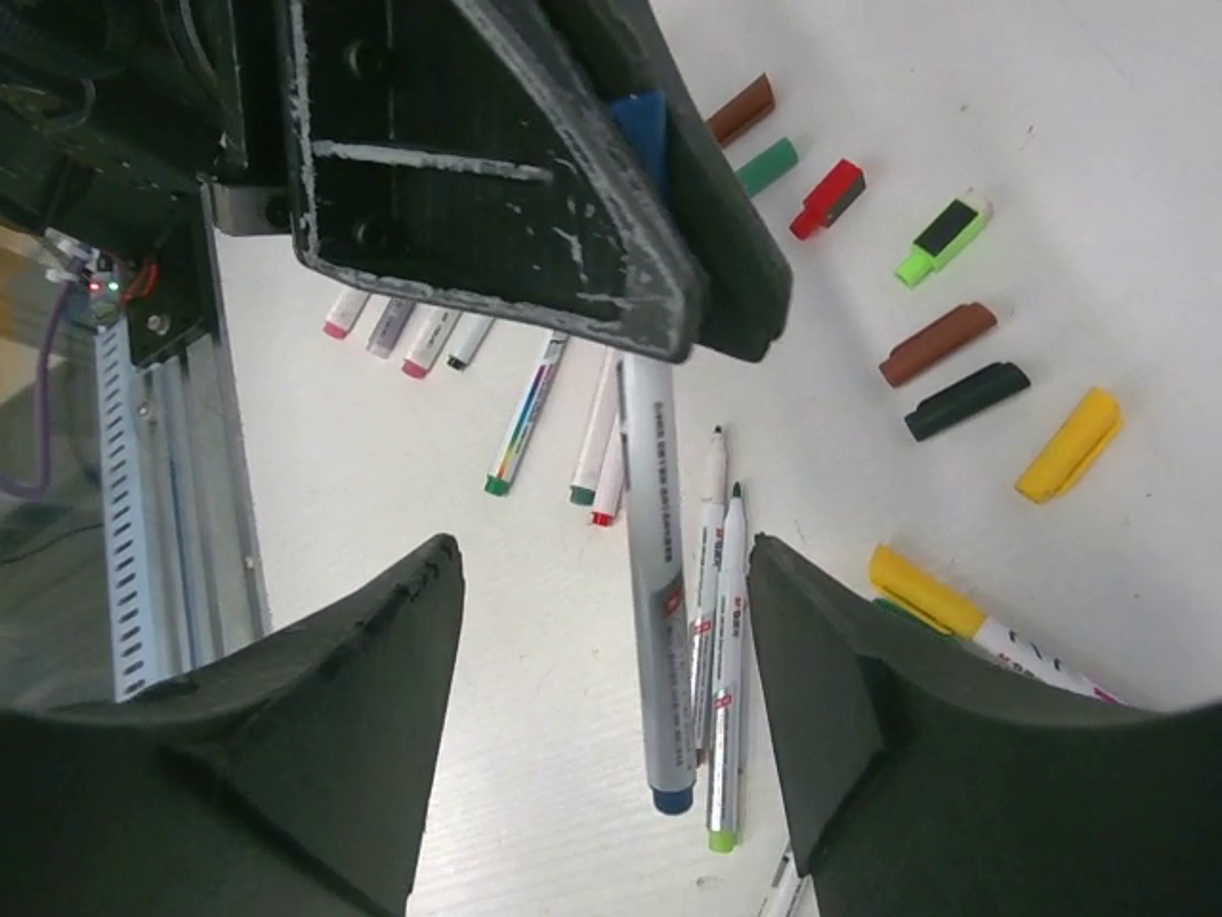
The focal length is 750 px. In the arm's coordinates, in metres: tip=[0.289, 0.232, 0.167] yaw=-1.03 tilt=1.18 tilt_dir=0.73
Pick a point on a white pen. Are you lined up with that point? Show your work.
White pen: pixel (732, 587)
Where the gripper would land if it went straight down: (774, 603)
Gap right in the picture ≈ -0.015 m
Gap up in the picture ≈ 0.007 m
Picture right, in the arm's axes = (cos(yaw), sin(yaw)) = (cos(-1.03), sin(-1.03)) = (0.515, -0.857)
Picture up, in the arm's axes = (-sin(yaw), cos(yaw)) = (0.857, 0.515)
Move = gap right × picture right + gap up × picture up = -0.015 × (0.515, -0.857) + 0.007 × (0.857, 0.515) = (-0.002, 0.016) m
New position = tip + move = (0.289, 0.232) + (-0.002, 0.016) = (0.287, 0.248) m
Length of the move = √((-0.002)² + 0.016²) = 0.016 m
Lined up (within 0.02 m)? 0.016 < 0.02, so yes
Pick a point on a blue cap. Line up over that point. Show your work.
Blue cap: pixel (673, 803)
Where the gripper would land if it went straight down: (774, 603)
Gap right in the picture ≈ 0.003 m
Gap up in the picture ≈ -0.051 m
Picture right, in the arm's axes = (cos(yaw), sin(yaw)) = (cos(-1.03), sin(-1.03)) = (0.515, -0.857)
Picture up, in the arm's axes = (-sin(yaw), cos(yaw)) = (0.857, 0.515)
Move = gap right × picture right + gap up × picture up = 0.003 × (0.515, -0.857) + (-0.051) × (0.857, 0.515) = (-0.042, -0.029) m
New position = tip + move = (0.289, 0.232) + (-0.042, -0.029) = (0.247, 0.203) m
Length of the move = √((-0.042)² + (-0.029)²) = 0.051 m
Lined up to begin with (within 0.02 m)? 0.051 ≥ 0.02, so no
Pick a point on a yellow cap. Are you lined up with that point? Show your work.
Yellow cap: pixel (898, 577)
Where the gripper would land if it went straight down: (774, 603)
Gap right in the picture ≈ 0.045 m
Gap up in the picture ≈ 0.008 m
Picture right, in the arm's axes = (cos(yaw), sin(yaw)) = (cos(-1.03), sin(-1.03)) = (0.515, -0.857)
Picture up, in the arm's axes = (-sin(yaw), cos(yaw)) = (0.857, 0.515)
Move = gap right × picture right + gap up × picture up = 0.045 × (0.515, -0.857) + 0.008 × (0.857, 0.515) = (0.030, -0.034) m
New position = tip + move = (0.289, 0.232) + (0.030, -0.034) = (0.319, 0.198) m
Length of the move = √(0.030² + (-0.034)²) = 0.045 m
Lined up (within 0.02 m)? 0.045 ≥ 0.02, so no
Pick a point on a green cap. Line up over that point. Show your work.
Green cap: pixel (919, 266)
Where the gripper would land if it went straight down: (774, 603)
Gap right in the picture ≈ 0.064 m
Gap up in the picture ≈ 0.124 m
Picture right, in the arm's axes = (cos(yaw), sin(yaw)) = (cos(-1.03), sin(-1.03)) = (0.515, -0.857)
Picture up, in the arm's axes = (-sin(yaw), cos(yaw)) = (0.857, 0.515)
Move = gap right × picture right + gap up × picture up = 0.064 × (0.515, -0.857) + 0.124 × (0.857, 0.515) = (0.139, 0.009) m
New position = tip + move = (0.289, 0.232) + (0.139, 0.009) = (0.428, 0.241) m
Length of the move = √(0.139² + 0.009²) = 0.139 m
Lined up to begin with (within 0.02 m)? 0.139 ≥ 0.02, so no
